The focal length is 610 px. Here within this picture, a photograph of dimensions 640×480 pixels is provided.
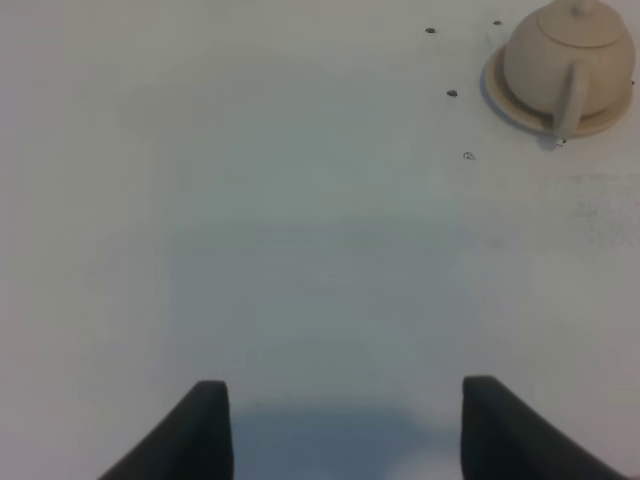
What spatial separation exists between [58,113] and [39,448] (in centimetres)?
25.0

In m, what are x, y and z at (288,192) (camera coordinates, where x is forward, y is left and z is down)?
(0.415, 0.021, -0.031)

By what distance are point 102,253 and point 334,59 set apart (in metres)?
0.237

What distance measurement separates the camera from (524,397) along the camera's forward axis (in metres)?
0.334

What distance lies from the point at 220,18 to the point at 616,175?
0.336m

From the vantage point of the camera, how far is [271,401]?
0.335 m

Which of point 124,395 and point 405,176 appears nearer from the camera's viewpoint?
point 124,395

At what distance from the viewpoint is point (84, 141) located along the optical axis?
1.454ft

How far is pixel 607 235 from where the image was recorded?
0.392 m

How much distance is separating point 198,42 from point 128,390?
29.5 cm

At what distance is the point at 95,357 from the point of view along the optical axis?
1.151 ft

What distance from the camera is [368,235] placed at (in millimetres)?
395

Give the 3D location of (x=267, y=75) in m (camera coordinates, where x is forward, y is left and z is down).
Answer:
(0.480, 0.040, -0.127)

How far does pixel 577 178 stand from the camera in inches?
16.48

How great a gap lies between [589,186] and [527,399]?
0.162m

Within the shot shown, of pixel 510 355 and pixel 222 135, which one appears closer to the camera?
pixel 510 355

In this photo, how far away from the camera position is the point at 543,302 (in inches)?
14.42

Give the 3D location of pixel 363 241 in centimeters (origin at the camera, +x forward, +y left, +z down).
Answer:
(39.2, -2.9, 0.3)

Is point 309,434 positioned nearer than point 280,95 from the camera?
Yes

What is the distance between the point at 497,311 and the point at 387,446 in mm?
105

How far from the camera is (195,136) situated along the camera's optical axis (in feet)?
1.459
